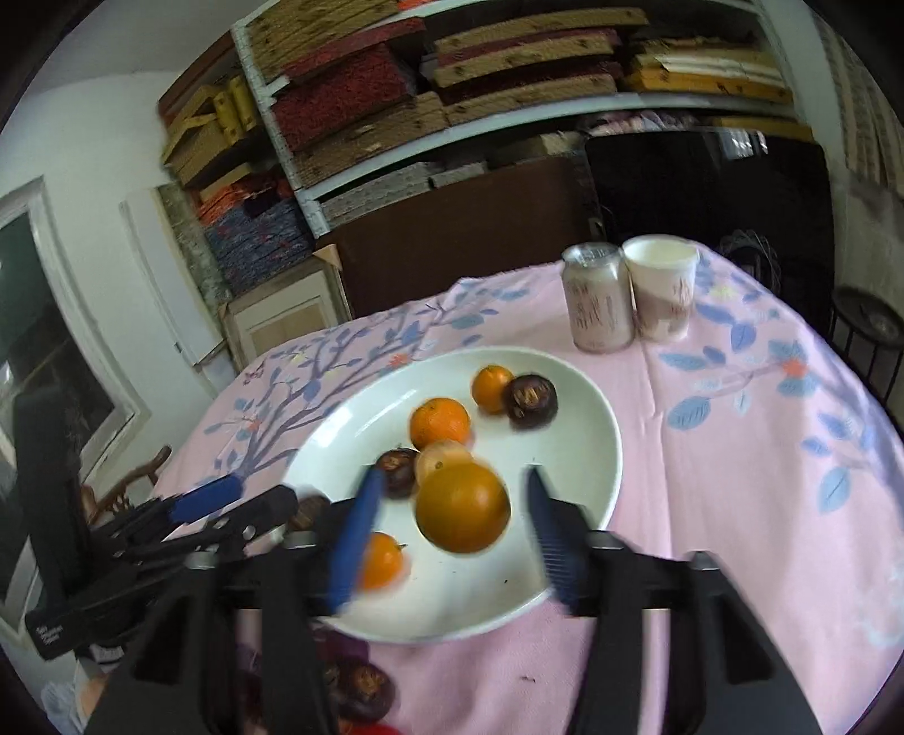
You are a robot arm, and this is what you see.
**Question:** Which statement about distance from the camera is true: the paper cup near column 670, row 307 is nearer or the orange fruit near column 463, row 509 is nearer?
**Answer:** The orange fruit is nearer

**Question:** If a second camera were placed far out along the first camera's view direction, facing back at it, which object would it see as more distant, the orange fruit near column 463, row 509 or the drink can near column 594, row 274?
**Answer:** The orange fruit

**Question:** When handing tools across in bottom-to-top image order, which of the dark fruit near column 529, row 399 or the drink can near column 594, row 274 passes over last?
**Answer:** The drink can

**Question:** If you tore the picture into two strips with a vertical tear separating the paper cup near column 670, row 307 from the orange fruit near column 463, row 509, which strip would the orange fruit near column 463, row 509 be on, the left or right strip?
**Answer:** Left

